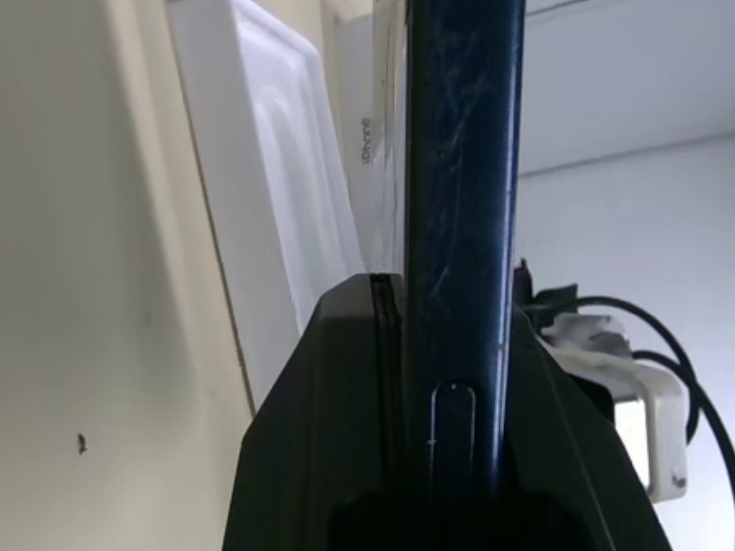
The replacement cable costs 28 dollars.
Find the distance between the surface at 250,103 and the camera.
207 mm
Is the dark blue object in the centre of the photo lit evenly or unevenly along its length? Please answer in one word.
Unevenly
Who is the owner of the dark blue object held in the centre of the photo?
The photo does not show who owns it, so I cannot tell.
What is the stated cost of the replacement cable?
28 dollars
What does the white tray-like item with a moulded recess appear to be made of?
It appears to be made of moulded plastic or a similar smooth material.
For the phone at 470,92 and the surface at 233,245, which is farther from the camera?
the surface at 233,245
